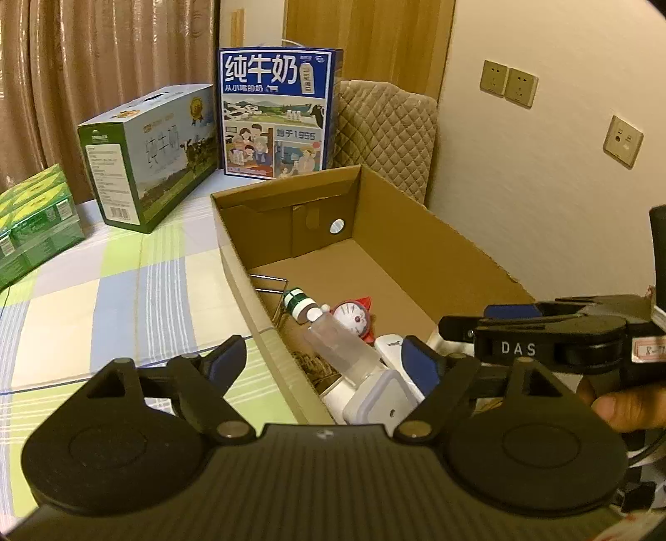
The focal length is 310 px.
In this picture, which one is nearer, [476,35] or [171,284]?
[171,284]

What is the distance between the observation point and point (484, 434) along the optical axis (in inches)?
2.10

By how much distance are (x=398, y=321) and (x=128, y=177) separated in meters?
0.454

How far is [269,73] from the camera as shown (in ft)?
1.593

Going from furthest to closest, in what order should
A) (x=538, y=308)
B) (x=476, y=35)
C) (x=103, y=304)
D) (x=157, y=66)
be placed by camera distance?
(x=157, y=66) > (x=476, y=35) > (x=103, y=304) > (x=538, y=308)

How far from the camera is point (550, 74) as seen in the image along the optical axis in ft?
1.577

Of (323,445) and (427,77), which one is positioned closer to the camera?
(323,445)

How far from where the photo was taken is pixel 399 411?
250mm

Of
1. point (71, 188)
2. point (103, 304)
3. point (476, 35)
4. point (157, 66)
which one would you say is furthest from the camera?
point (71, 188)

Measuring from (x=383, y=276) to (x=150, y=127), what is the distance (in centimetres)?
43.6

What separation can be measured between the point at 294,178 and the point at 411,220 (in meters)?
0.154

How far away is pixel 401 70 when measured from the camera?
0.703 meters

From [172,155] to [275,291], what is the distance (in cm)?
32.5

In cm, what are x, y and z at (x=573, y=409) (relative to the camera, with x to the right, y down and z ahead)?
(6.3, 3.6, 5.3)

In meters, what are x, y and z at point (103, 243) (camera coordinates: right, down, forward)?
(-0.392, -0.037, 0.449)

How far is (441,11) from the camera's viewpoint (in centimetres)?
61.1

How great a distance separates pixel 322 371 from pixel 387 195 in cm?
23.4

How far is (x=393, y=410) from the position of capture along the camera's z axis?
0.248 meters

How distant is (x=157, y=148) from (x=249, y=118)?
194 mm

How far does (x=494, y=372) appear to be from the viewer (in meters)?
0.084

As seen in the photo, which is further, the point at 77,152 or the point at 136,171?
the point at 77,152

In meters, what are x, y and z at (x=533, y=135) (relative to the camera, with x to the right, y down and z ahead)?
(0.519, -0.323, 0.596)

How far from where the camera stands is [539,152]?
1.962 feet
